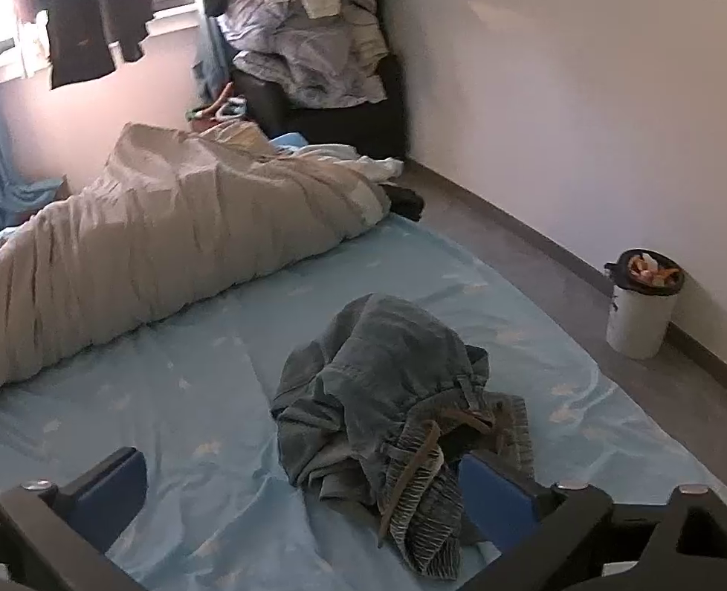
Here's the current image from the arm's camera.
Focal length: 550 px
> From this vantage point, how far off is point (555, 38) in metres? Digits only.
1.58
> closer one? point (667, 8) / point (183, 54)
point (667, 8)
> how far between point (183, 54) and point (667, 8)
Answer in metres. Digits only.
2.29
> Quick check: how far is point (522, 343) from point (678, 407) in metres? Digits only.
0.86
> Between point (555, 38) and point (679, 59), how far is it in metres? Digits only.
0.48
